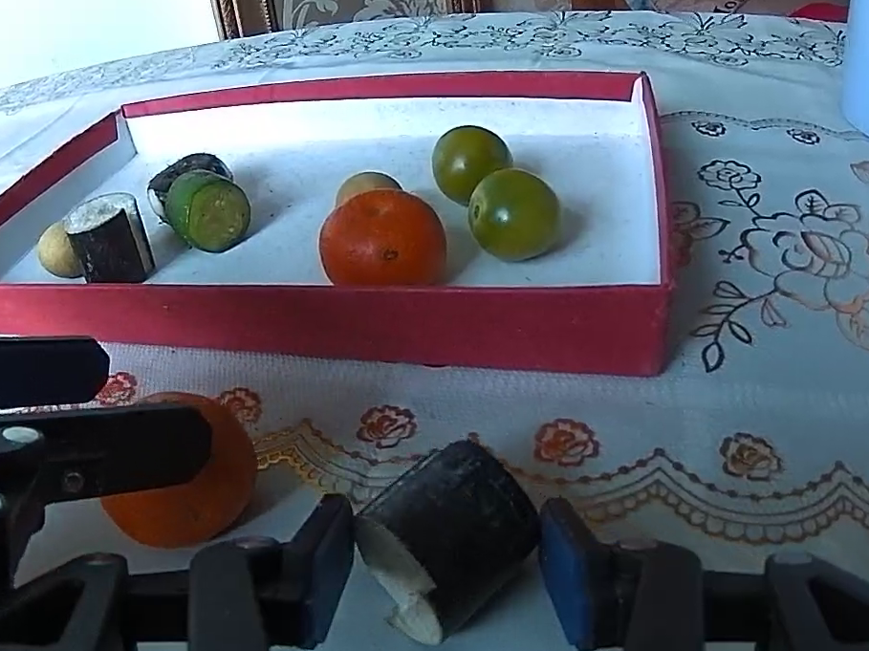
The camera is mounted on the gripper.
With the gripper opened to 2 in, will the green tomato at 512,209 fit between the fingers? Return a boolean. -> true
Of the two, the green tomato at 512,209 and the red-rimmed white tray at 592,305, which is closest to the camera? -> the red-rimmed white tray
